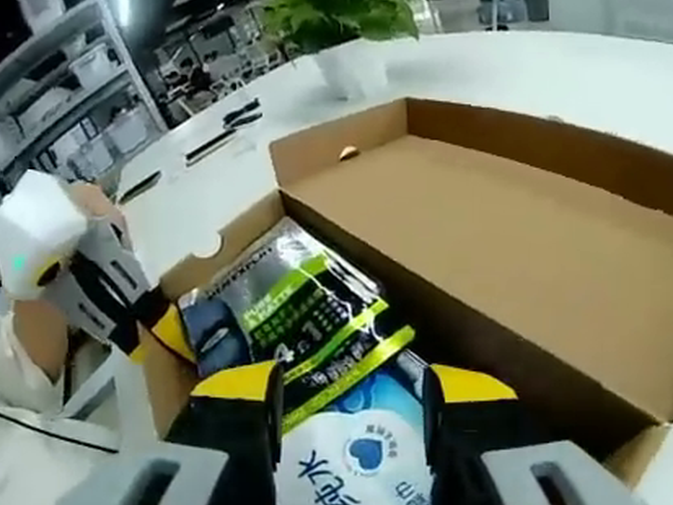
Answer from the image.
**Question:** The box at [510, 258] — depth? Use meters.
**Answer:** The camera is separated from the box at [510, 258] by 0.15 meters.

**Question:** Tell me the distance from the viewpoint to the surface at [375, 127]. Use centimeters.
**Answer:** The camera is separated from the surface at [375, 127] by 31 centimeters.

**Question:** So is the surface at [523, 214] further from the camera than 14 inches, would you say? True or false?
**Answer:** false

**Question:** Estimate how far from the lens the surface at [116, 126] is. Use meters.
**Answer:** The camera is separated from the surface at [116, 126] by 1.80 meters.

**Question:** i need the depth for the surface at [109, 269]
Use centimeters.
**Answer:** From where the picture was taken, the surface at [109, 269] is about 21 centimeters away.

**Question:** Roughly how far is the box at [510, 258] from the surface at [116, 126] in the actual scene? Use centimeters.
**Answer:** The box at [510, 258] and the surface at [116, 126] are 239 centimeters apart.

